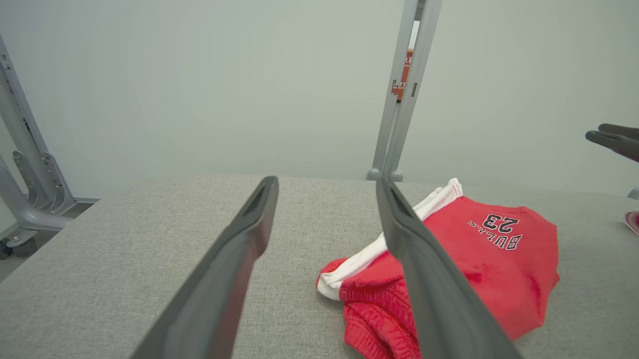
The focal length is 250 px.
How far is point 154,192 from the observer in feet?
1.193

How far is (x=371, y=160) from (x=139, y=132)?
67.5 cm

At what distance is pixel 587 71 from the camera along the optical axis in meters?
0.615

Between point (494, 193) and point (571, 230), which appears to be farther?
point (494, 193)

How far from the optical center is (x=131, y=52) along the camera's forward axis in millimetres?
578

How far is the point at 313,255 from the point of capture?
10.56 inches

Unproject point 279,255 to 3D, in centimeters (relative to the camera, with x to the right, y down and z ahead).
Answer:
(-4.3, 9.2, 26.5)

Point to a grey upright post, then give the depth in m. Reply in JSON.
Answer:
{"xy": [399, 99], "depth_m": 0.658}

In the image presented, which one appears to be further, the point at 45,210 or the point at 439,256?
the point at 45,210

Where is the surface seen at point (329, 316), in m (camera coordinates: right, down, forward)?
(0.009, 0.127, 0.211)

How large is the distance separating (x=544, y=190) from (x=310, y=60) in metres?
0.581

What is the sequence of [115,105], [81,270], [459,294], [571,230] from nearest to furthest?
[459,294] → [81,270] → [571,230] → [115,105]

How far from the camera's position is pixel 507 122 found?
683 mm

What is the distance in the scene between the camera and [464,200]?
377 mm

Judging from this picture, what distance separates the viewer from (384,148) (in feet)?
2.375

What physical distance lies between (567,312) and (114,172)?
1.020 meters

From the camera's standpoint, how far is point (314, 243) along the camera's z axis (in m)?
0.284

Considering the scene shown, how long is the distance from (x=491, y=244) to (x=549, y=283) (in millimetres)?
66
